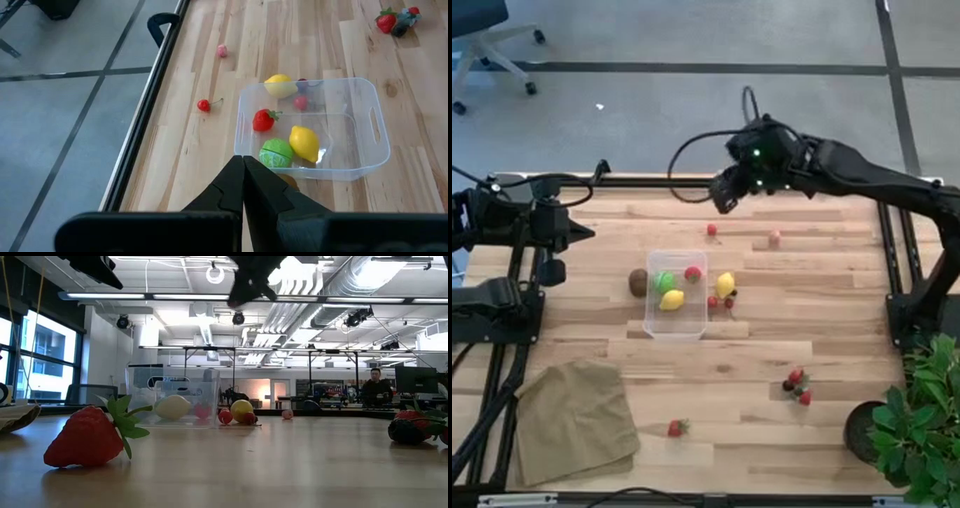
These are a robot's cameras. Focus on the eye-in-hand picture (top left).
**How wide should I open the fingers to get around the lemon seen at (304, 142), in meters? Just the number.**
0.047

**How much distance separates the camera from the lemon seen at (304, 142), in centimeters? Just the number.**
35.3

